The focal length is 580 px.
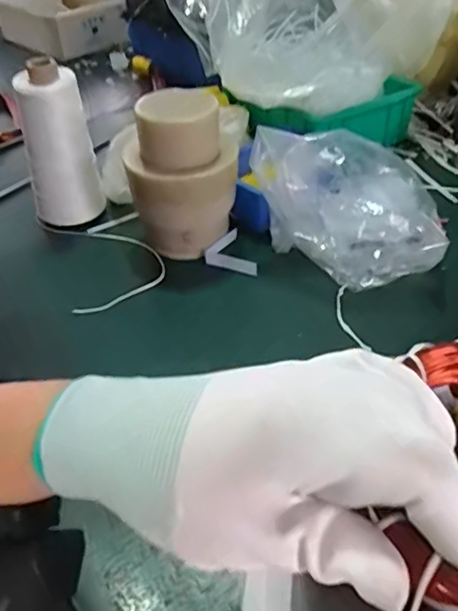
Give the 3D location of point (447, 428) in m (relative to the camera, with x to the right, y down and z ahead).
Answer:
(0.083, 0.047, 0.224)

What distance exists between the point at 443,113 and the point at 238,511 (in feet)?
2.468

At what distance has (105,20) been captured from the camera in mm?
1102

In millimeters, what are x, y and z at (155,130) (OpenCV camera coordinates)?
(-67, -159, 522)

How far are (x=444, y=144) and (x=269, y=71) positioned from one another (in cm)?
27.0

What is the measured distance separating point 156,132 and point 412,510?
0.426m

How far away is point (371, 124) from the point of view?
0.728 m

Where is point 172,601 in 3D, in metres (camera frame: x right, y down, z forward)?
(-0.034, 0.180, 0.349)

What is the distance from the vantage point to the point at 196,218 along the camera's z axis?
1.824 ft

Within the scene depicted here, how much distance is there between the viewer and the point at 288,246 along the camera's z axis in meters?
0.616

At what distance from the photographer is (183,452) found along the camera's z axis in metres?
0.200

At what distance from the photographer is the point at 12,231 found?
2.219 feet

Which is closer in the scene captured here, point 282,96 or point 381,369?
point 381,369

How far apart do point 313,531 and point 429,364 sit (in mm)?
98

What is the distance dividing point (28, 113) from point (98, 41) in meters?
0.635

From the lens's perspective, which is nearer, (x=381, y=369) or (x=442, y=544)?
(x=442, y=544)

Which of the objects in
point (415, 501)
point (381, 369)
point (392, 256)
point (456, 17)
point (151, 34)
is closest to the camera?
point (415, 501)

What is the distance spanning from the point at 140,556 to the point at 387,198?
0.432 m

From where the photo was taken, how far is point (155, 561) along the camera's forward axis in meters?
0.365

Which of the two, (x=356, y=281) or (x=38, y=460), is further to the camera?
(x=356, y=281)

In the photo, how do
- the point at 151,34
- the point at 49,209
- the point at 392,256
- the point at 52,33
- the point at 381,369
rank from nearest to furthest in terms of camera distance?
the point at 381,369, the point at 392,256, the point at 49,209, the point at 151,34, the point at 52,33

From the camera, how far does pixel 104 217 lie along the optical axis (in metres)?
0.670

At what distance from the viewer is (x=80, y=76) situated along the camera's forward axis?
3.596 feet
